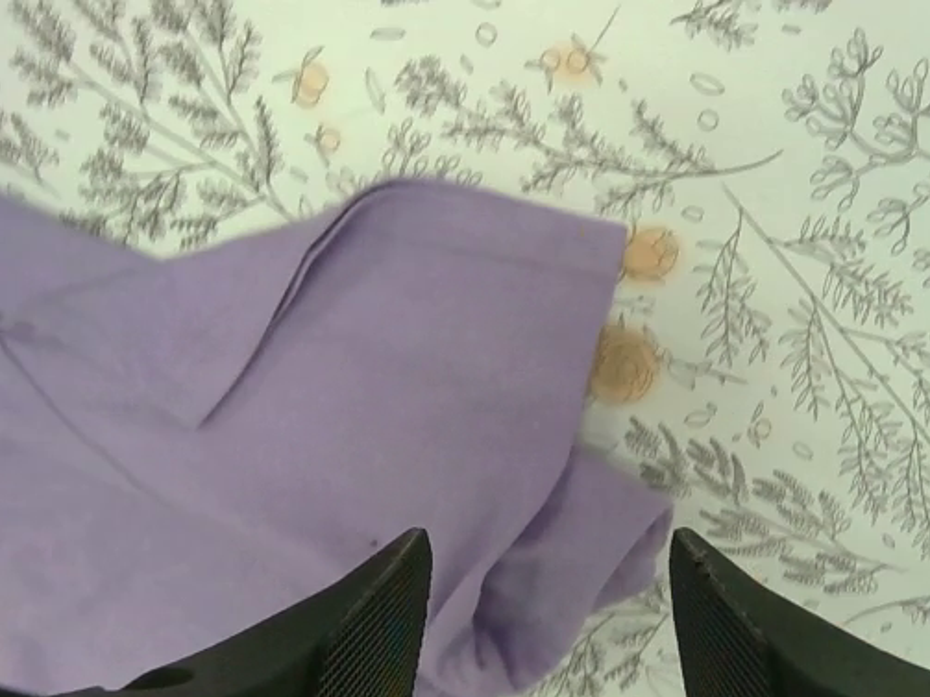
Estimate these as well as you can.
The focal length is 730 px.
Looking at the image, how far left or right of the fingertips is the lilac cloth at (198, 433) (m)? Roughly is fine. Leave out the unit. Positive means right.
-0.13
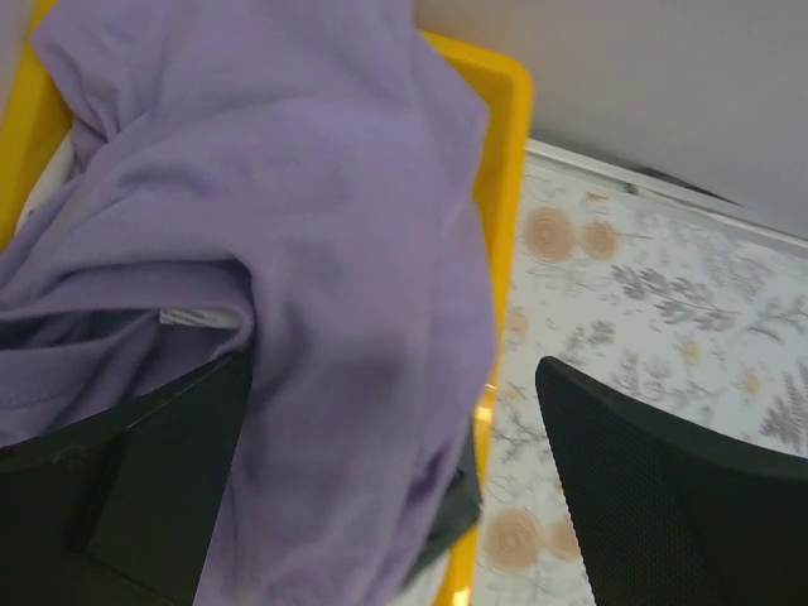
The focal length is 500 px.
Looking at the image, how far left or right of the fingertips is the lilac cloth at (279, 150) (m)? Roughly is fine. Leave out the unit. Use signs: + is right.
-0.04
